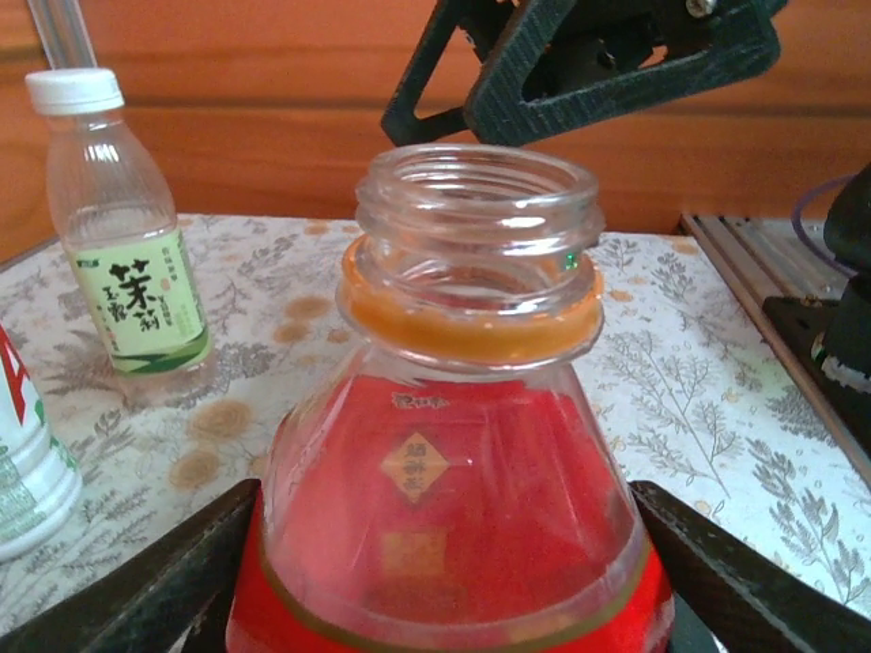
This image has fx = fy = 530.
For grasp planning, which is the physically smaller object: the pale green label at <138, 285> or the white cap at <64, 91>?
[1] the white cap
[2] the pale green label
[1] the white cap
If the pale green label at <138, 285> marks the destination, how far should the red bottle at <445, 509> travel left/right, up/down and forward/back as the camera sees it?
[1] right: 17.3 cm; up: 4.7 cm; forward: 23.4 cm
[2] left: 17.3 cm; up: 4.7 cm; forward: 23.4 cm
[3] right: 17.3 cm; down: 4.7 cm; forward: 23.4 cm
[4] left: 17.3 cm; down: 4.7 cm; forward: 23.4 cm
[2] left: 17.3 cm; up: 4.7 cm; forward: 23.4 cm
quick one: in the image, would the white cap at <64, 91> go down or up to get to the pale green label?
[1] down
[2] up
[1] down
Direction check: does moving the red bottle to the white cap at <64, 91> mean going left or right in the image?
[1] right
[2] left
[2] left
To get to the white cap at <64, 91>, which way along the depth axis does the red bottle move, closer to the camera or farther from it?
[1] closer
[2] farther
[2] farther
